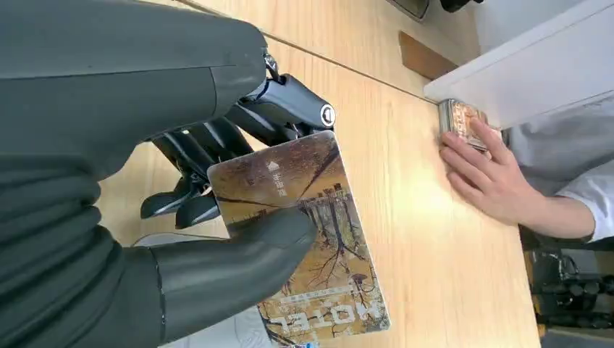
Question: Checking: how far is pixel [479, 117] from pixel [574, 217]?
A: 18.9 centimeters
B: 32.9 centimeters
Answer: A: 18.9 centimeters

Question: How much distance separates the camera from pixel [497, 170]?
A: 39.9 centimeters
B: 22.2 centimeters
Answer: A: 39.9 centimeters

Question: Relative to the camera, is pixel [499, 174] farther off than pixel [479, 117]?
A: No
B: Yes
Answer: A: No

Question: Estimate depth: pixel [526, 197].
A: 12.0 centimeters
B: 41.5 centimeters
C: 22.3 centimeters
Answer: B: 41.5 centimeters

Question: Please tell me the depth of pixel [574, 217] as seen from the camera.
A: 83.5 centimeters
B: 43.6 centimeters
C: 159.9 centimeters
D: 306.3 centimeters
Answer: B: 43.6 centimeters

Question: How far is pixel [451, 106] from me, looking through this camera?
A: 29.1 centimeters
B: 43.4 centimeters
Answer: B: 43.4 centimeters

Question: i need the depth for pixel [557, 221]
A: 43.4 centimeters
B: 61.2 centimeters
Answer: A: 43.4 centimeters

